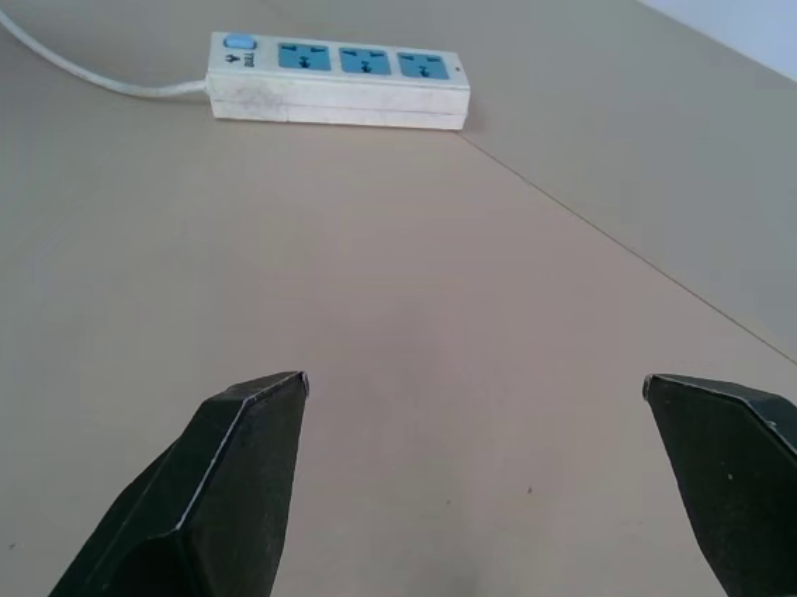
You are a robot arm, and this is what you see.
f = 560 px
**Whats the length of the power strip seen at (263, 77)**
16.8 cm

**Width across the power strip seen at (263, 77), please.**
5.6 cm

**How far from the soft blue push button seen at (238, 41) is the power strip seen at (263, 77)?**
3.7 cm

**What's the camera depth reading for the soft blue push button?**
35.3 cm

